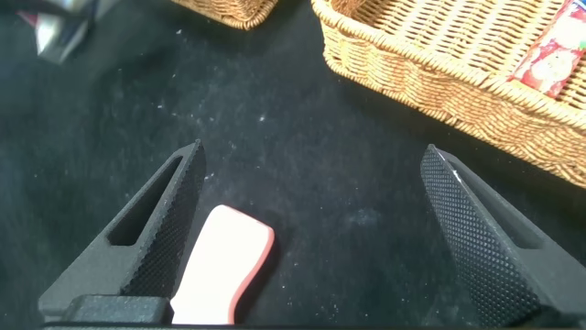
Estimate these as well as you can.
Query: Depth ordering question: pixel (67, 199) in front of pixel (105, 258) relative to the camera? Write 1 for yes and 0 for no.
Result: 0
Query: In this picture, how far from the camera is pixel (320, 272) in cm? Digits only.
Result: 22.3
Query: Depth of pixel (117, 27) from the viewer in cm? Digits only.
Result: 36.0
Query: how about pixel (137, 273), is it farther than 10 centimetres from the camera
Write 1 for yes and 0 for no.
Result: 0
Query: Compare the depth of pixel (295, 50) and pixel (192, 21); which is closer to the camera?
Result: pixel (295, 50)
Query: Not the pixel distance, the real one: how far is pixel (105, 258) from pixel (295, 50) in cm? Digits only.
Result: 25.8
